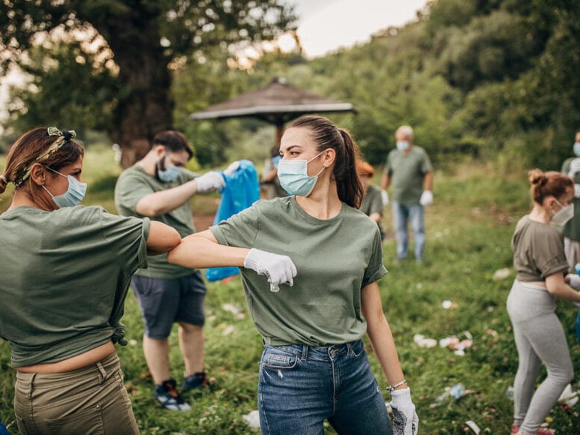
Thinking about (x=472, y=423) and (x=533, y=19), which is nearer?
(x=472, y=423)

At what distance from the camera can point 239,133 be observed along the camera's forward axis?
2812cm

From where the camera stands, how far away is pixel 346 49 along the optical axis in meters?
37.8

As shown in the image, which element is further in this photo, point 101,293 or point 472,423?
point 472,423

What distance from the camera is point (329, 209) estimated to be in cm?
211

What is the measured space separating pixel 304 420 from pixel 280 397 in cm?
12

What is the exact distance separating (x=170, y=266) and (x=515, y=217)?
9.22 m

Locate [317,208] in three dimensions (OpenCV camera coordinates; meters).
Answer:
(0.12, -0.04, 2.08)

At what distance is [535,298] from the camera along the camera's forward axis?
3064mm

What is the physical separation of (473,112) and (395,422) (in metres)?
23.1

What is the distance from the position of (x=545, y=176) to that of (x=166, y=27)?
717cm

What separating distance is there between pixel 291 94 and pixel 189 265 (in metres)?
7.77

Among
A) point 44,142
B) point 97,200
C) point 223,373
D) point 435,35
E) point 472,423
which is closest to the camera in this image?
point 44,142

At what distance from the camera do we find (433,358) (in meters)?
4.42

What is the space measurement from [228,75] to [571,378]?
1111cm

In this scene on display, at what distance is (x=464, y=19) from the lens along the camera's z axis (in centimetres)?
2519

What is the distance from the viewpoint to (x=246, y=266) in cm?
184

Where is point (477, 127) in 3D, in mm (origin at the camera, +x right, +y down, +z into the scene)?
(9143, -4371, 23144)

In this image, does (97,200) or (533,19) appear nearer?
(97,200)

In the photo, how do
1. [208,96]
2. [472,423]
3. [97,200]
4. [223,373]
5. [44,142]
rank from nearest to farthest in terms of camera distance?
1. [44,142]
2. [472,423]
3. [223,373]
4. [97,200]
5. [208,96]

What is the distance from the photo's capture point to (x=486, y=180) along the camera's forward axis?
1397 cm

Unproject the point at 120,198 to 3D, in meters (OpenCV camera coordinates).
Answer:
(-1.21, -0.14, 3.38)

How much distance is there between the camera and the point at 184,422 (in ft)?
11.3
